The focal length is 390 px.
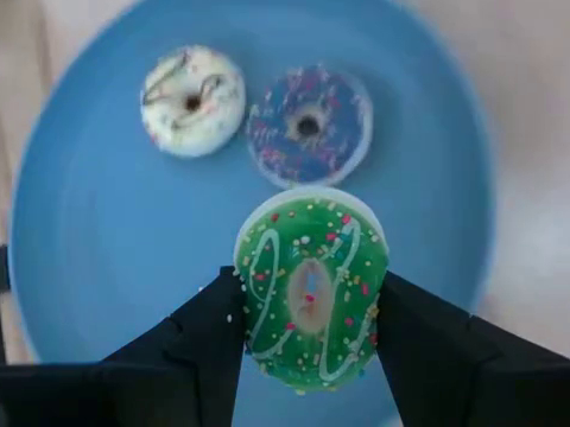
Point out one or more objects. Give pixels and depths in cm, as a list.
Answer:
- white donut (192, 100): 16.1 cm
- green-iced donut (309, 291): 9.4 cm
- purple donut (309, 125): 15.0 cm
- blue plate (92, 248): 18.0 cm

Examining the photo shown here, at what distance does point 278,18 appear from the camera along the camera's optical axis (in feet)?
0.545

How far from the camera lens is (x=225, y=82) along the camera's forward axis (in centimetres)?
16.1

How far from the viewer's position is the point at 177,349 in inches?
2.42

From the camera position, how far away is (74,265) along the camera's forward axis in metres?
0.177

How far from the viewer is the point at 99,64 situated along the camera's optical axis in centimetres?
17.8

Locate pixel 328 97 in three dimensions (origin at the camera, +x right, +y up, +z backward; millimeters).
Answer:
(16, 44, -147)

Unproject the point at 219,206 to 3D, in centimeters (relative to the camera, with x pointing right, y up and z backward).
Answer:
(-2.9, 0.3, -17.1)

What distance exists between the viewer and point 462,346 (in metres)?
0.064

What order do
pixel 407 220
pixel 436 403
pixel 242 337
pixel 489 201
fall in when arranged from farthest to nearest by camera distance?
pixel 407 220 → pixel 489 201 → pixel 242 337 → pixel 436 403

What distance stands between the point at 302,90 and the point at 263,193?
0.045 metres

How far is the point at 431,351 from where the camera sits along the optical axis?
2.84 inches

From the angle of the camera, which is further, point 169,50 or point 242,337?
point 169,50

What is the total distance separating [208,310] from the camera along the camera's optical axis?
0.253 ft

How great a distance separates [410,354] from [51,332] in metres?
0.151

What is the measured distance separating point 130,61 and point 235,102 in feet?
0.208

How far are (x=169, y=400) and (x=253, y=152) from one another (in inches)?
4.67

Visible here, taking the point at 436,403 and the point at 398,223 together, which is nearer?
the point at 436,403
